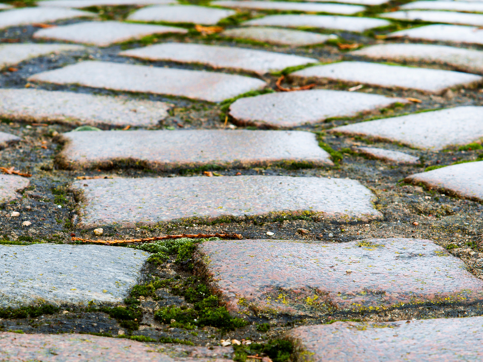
what length is the large flat paving stone @ column 221, row 200
Measure in inches. A rough figure will do. Spell it out.
Seven inches
Estimate the distance from the camera to the large flat paving stone @ column 221, row 200. Measure in inches. A rough figure will do. Spell it out.
Twenty-two inches
